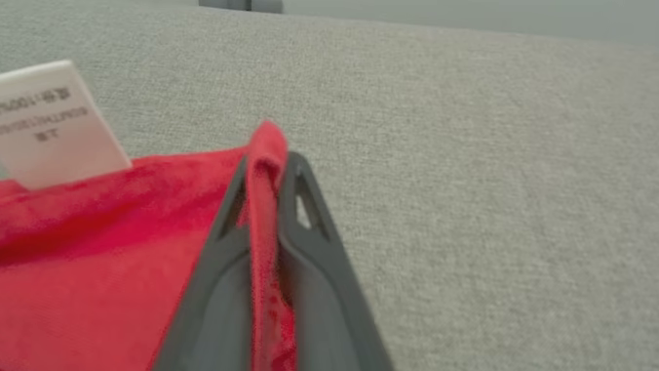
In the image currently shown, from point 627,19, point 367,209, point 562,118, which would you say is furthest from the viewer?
point 627,19

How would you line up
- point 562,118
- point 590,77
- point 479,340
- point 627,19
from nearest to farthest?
point 479,340 → point 562,118 → point 590,77 → point 627,19

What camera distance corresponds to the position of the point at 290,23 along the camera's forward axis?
0.30 meters

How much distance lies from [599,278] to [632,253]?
22mm

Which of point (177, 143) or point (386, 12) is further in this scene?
point (386, 12)

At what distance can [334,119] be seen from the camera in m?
0.22

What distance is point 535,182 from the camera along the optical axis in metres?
0.21

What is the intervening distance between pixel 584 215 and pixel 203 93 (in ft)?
0.57

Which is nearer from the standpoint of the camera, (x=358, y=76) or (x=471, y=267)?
(x=471, y=267)

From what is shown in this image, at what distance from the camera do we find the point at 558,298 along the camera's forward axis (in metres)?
0.17

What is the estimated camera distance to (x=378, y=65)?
0.26 meters

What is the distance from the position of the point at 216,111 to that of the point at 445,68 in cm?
13.2

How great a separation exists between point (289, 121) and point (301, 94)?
0.02 m

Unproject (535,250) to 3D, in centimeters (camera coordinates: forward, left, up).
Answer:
(18.2, -7.4, -2.3)

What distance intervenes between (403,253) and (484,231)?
0.03 metres

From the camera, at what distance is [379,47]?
0.933 ft

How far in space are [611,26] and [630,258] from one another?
0.49 metres

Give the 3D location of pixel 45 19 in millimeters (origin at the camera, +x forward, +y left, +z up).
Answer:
(272, 180, 105)

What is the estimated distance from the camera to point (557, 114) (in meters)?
0.24

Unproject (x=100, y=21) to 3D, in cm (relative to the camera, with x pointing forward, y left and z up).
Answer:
(27.4, 14.3, 10.2)

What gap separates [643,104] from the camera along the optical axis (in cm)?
26.0

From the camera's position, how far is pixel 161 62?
0.793ft

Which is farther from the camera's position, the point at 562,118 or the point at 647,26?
the point at 647,26
